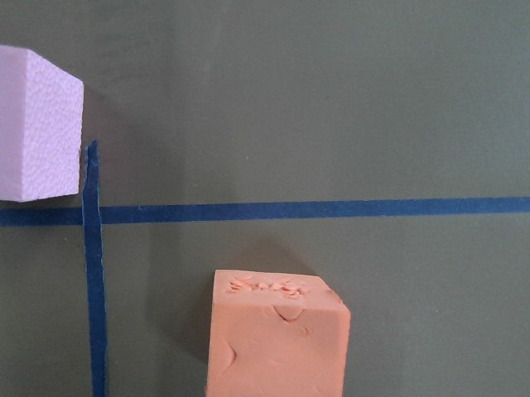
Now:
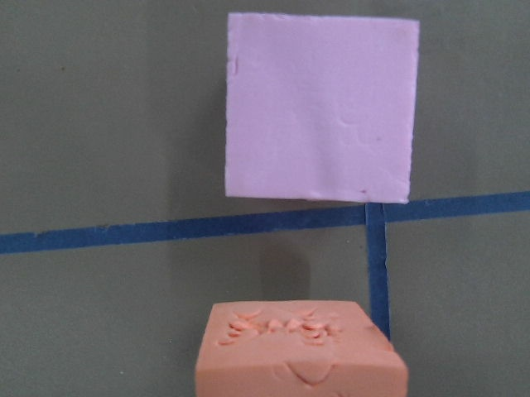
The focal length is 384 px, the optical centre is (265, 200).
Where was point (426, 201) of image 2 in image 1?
[139, 207]
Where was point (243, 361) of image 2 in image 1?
moved
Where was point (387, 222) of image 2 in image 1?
[101, 224]
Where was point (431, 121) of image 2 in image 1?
[143, 137]
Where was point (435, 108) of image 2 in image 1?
[146, 125]
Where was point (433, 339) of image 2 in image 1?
[145, 332]
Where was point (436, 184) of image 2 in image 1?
[147, 192]
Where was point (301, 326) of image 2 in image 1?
moved
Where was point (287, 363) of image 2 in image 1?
moved
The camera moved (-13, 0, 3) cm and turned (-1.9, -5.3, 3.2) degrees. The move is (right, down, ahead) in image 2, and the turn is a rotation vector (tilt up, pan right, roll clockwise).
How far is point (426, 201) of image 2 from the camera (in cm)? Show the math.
In image 1: (139, 207)
Lens distortion: small
With the camera's turn undone = (139, 207) rotated by (1.9, 5.3, -3.2) degrees = (178, 200)
Disparity in x = 178 - 426 = -248 px
Pixels from centre = 178 - 265 = -87 px
Depth = (focal length * move right - pixels from centre * move ahead) / disparity = (384 * (-13) - (-87) * 3) / (-248) = (-4992 - (-261)) / (-248) = -4731 / (-248) = 19.1 cm
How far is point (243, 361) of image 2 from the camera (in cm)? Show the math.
In image 1: it moved, so can't triangulate
Estimated depth ~ 11.3 cm
